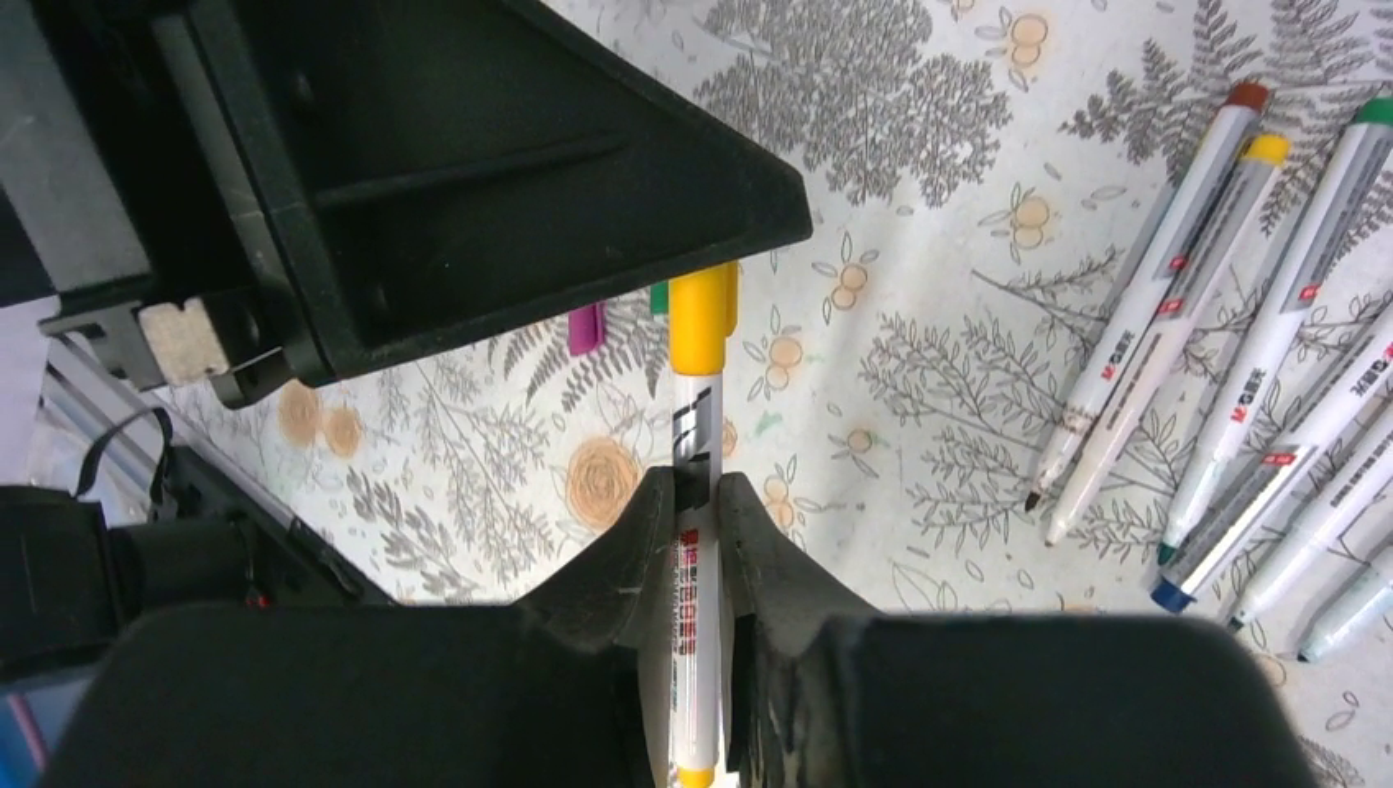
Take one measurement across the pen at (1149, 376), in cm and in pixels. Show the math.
Actual size ≈ 12.7 cm
Edges: (1059, 541), (1281, 137)
Size in the image = sqrt((1281 - 1059)^2 + (541 - 137)^2) = 461 px
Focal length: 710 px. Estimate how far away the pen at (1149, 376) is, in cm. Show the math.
Distance from the camera = focal length * actual size / size in the image = 710 * 12.7 / 461 = 19.6 cm
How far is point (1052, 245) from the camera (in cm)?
22.5
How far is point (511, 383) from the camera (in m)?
0.328
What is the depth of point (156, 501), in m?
0.450
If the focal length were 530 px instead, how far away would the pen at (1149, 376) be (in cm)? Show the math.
Distance from the camera = focal length * actual size / size in the image = 530 * 12.7 / 461 = 14.6 cm
